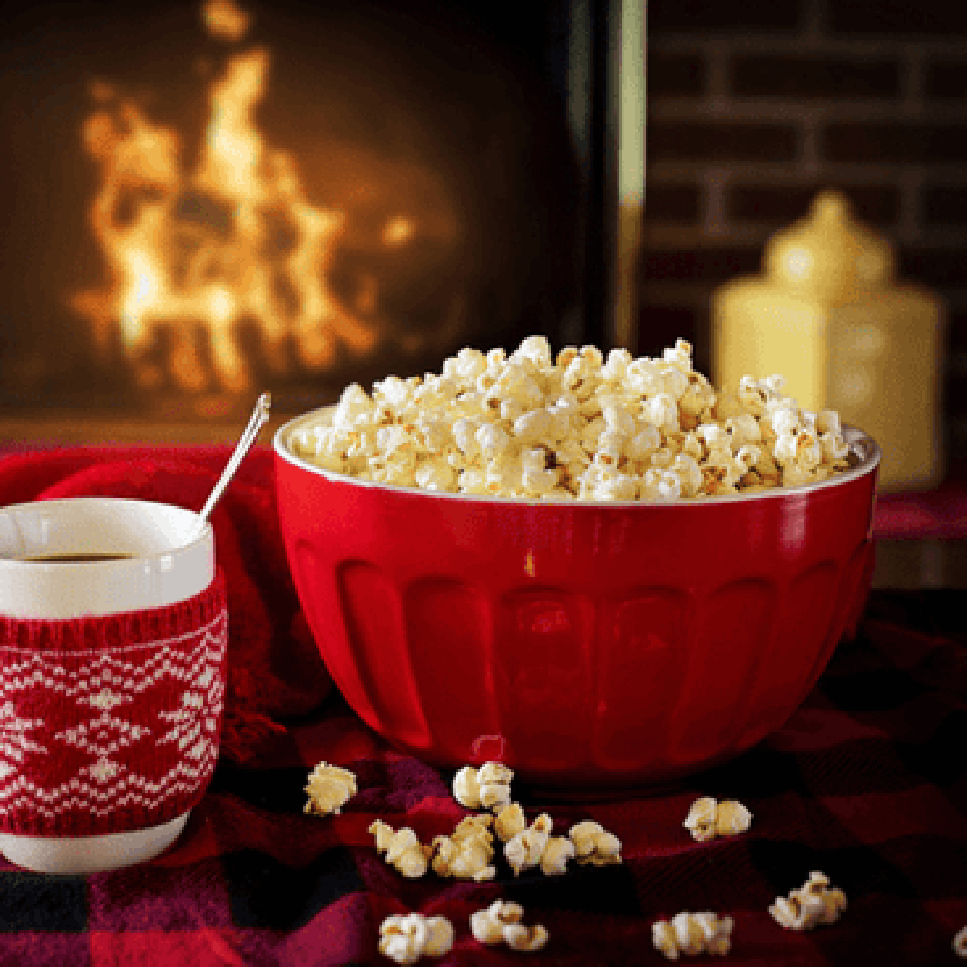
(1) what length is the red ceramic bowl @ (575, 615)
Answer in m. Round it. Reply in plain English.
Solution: Best guess, 0.2 m.
